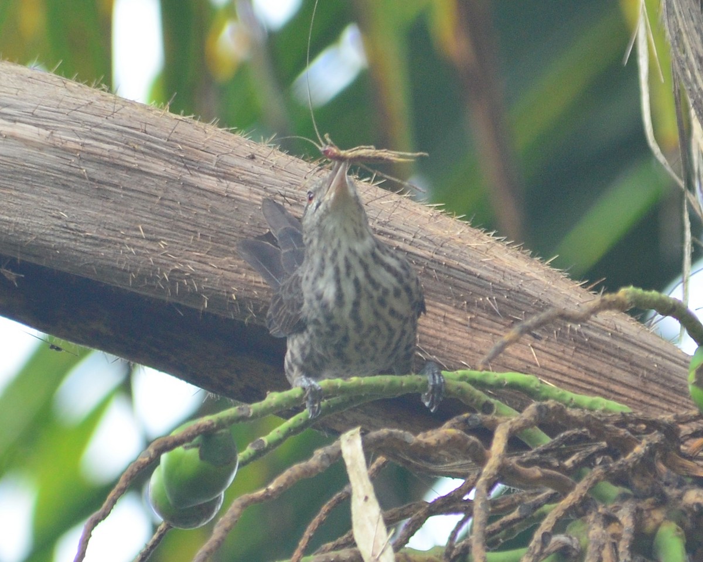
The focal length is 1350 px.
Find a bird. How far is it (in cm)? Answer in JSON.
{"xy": [337, 291], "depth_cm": 72.7}
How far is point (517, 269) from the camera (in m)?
0.644
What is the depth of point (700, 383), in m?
0.488
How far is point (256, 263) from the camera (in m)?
0.636
